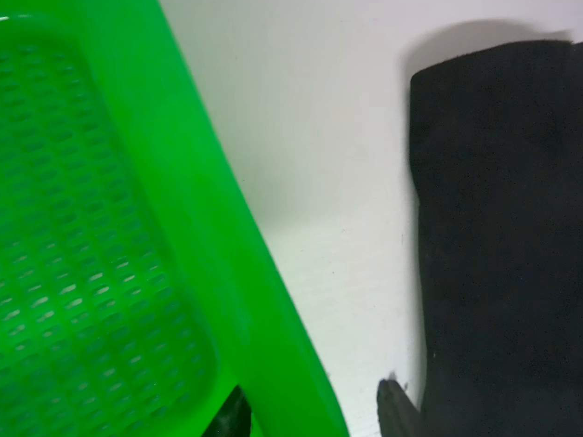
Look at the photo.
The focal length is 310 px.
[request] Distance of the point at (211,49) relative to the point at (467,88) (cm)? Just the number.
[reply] 13.8
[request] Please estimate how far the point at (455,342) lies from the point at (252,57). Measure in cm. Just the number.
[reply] 17.2
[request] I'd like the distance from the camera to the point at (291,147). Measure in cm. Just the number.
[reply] 16.2
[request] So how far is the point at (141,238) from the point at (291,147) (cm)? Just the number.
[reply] 8.1
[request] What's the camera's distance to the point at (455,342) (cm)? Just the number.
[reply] 15.4
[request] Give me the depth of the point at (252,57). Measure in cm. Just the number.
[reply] 16.3
